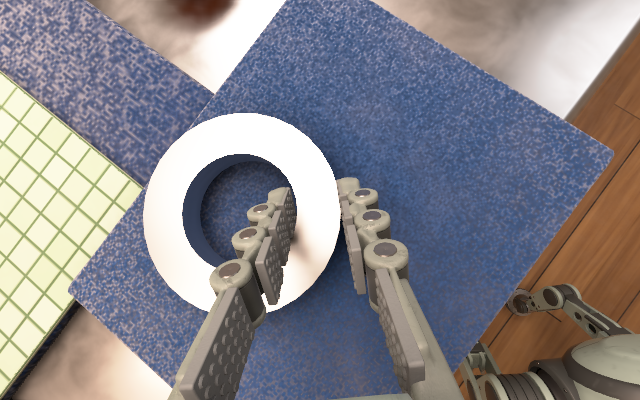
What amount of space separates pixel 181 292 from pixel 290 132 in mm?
123

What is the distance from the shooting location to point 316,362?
18.5 centimetres

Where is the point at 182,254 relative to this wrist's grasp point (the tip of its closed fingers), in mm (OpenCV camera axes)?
(-86, 27, 24)

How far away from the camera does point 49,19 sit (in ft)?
0.868

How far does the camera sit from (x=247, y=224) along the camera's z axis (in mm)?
197

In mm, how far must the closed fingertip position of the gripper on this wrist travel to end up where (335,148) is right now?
66

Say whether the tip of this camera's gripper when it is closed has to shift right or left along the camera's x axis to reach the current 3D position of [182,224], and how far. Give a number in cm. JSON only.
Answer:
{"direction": "left", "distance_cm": 8.7}

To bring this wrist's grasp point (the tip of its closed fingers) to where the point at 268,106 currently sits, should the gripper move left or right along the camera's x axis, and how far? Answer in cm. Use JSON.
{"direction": "left", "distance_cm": 3.6}

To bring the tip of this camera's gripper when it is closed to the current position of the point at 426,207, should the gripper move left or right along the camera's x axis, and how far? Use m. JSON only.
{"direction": "right", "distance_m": 0.076}

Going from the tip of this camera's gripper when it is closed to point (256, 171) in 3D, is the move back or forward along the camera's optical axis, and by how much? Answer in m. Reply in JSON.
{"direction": "forward", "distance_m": 0.050}

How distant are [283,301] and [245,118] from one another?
119 millimetres

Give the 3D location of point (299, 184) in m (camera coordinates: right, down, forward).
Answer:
(-0.013, -0.010, 0.170)

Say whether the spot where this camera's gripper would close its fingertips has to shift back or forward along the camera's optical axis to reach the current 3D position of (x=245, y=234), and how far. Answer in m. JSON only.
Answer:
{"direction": "back", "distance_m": 0.033}

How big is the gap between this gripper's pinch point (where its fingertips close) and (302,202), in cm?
2.2

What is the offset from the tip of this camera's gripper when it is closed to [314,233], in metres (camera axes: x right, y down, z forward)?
(-0.001, 0.013, 0.017)

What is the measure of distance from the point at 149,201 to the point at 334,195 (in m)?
0.122

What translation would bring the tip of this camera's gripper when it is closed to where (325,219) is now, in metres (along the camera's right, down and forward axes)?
(0.006, 0.004, 0.017)

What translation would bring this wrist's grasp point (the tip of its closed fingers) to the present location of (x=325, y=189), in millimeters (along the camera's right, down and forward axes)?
(6, -14, 19)

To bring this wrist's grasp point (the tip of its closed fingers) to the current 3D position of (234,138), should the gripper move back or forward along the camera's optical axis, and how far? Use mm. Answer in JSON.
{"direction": "forward", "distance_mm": 27}

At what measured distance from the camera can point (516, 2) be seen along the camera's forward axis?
0.781 feet
